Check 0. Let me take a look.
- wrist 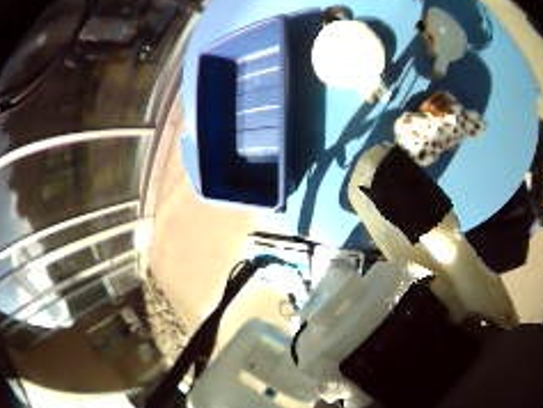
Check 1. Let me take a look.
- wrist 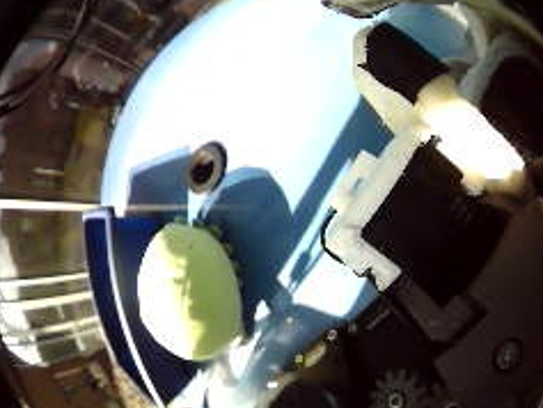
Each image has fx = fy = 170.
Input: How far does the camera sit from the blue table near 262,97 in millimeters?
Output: 210 mm.
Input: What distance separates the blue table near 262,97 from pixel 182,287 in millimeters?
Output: 231 mm.
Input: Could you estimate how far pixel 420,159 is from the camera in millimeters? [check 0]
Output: 207 mm.
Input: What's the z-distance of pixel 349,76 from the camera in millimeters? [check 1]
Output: 166 mm.
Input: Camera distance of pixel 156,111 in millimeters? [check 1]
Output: 323 mm.
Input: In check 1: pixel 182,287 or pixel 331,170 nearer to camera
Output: Pixel 182,287.
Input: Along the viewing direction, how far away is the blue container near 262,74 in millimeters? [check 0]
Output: 369 mm.
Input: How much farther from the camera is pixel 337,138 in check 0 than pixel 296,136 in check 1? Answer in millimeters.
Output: 145 mm.
